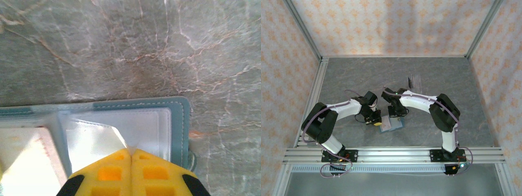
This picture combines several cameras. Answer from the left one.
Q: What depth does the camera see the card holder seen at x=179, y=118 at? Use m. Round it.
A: 0.10 m
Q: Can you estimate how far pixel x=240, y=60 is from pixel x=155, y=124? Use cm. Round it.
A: 6 cm
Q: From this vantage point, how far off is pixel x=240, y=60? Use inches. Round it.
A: 3 in
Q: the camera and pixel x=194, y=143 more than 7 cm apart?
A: yes
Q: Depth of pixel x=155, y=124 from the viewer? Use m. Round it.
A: 0.10 m
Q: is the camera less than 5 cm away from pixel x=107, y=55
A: no
